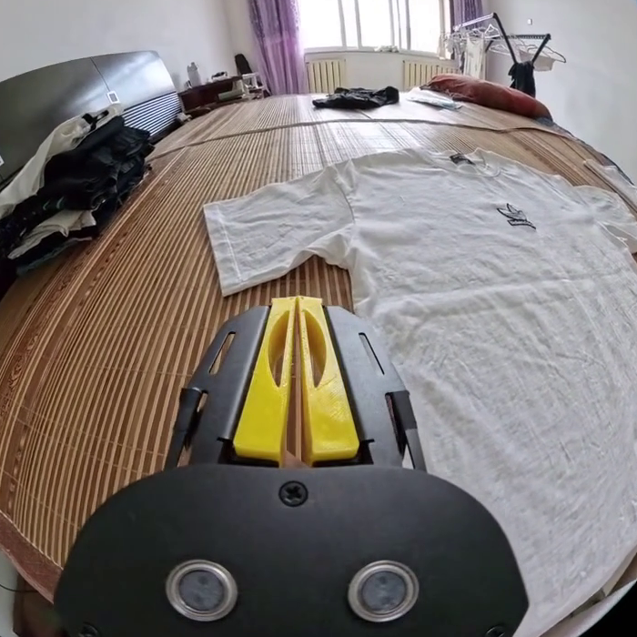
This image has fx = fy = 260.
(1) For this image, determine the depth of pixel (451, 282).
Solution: 30.9 centimeters
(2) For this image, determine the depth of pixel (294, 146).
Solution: 62.6 centimeters
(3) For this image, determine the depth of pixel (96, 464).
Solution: 18.0 centimeters
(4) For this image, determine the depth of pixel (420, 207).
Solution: 41.1 centimeters
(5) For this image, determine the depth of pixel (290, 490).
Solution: 5.3 centimeters
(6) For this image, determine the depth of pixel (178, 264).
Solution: 36.0 centimeters
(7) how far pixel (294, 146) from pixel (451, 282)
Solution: 59.2 centimeters
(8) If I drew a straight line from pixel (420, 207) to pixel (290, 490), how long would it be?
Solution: 46.7 centimeters
